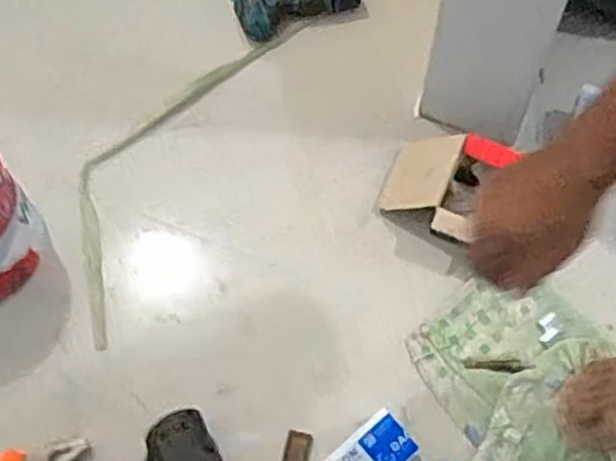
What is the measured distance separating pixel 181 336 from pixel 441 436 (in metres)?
0.329

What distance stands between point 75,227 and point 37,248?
2.33 inches

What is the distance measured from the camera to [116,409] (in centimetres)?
87.6

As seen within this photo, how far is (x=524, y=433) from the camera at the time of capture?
83.7 cm

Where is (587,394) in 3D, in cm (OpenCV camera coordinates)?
(31.4, 18.3, 82.0)

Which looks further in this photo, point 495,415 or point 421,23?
point 421,23

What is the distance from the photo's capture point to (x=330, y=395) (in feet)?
2.882

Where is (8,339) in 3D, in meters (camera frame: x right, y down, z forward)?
(-0.351, 0.127, 0.906)

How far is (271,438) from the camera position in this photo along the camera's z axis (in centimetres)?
85.2

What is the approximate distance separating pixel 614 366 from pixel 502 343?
0.129m

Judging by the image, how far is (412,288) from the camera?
0.931 metres

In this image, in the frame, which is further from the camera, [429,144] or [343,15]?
[343,15]

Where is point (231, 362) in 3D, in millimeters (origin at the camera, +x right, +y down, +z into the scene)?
(-90, 156, 903)

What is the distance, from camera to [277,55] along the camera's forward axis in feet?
3.600

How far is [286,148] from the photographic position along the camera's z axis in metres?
1.051

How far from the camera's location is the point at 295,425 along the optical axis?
0.860 meters

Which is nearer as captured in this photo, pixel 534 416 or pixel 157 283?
pixel 534 416

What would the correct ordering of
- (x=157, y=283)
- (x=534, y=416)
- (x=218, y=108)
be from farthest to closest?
(x=218, y=108) > (x=157, y=283) > (x=534, y=416)

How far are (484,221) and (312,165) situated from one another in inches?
20.49

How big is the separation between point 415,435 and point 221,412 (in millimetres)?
223

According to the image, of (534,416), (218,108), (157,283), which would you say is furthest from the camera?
(218,108)

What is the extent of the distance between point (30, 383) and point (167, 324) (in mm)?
164

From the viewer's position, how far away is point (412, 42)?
1.117m
